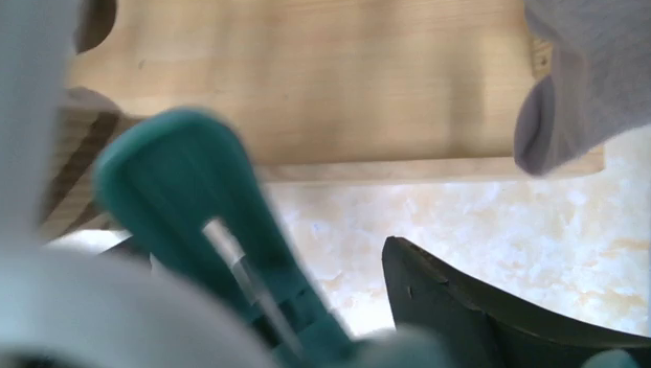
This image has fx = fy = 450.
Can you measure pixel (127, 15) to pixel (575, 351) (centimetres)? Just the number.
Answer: 52.9
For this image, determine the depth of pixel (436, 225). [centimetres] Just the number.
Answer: 45.5
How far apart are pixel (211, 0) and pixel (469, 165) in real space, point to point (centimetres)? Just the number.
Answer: 31.7
